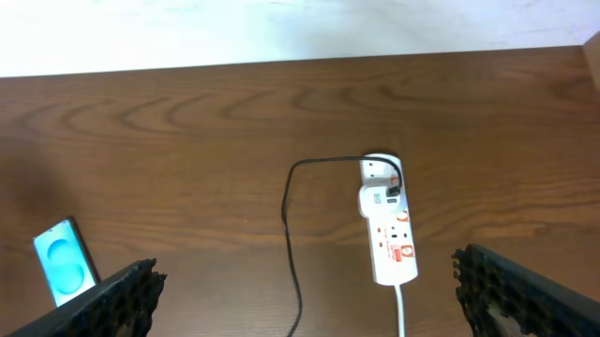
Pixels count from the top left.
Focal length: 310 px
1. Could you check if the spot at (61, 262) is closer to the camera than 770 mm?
yes
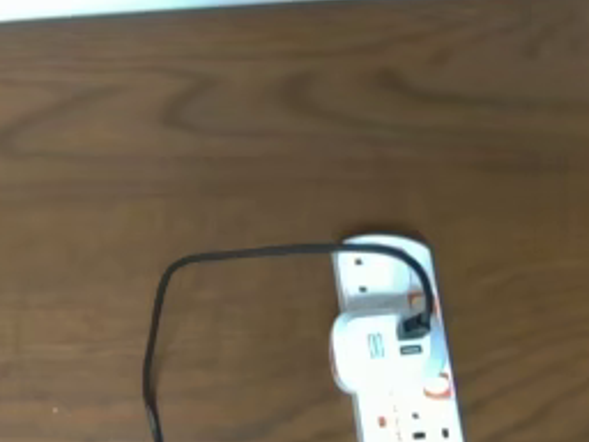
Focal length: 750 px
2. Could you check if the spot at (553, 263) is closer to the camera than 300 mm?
no
